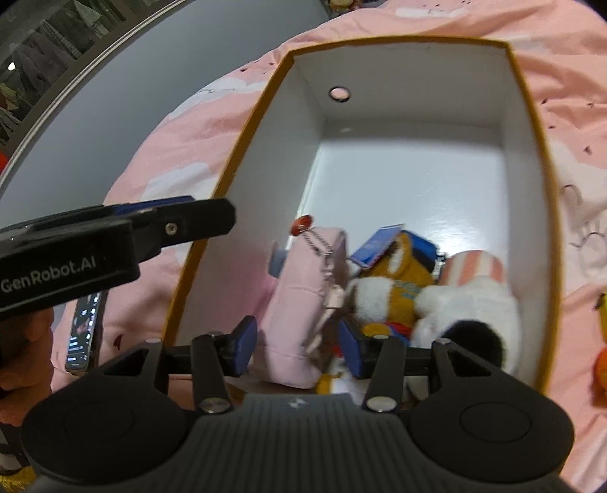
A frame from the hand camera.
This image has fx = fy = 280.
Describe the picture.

A black gripper reaches toward an open white box holding a pink pouch and some plush toys, set on pink patterned fabric.

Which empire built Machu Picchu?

The Inca Empire

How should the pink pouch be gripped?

Gently, around its soft body

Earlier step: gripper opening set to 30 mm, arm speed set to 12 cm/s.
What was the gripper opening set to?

30 mm

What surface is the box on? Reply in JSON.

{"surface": "pink patterned fabric"}

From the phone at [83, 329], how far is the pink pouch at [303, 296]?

23.1 cm

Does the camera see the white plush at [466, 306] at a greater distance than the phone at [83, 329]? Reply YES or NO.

NO

